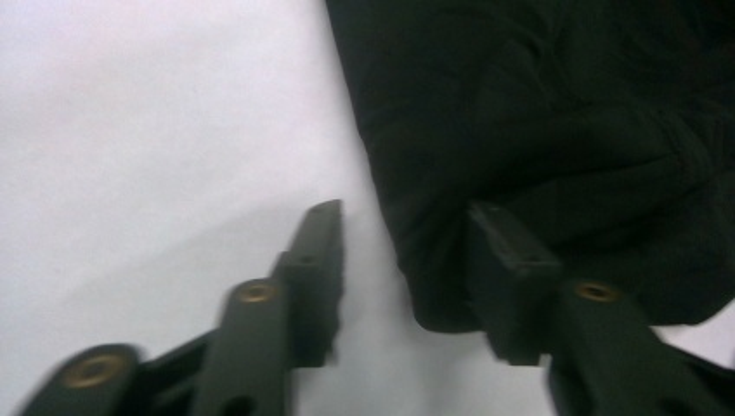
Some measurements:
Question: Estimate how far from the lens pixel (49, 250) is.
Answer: ~10 centimeters

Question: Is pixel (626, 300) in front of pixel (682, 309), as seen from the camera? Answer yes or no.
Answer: yes

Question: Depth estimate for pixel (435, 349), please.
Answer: ~11 centimeters

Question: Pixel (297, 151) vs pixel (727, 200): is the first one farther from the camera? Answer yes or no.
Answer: no

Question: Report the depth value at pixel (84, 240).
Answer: ~10 centimeters

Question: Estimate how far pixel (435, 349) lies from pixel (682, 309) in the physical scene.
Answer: ~9 centimeters

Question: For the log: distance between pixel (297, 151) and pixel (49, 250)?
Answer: ~7 centimeters

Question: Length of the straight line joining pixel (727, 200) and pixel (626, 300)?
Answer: ~13 centimeters

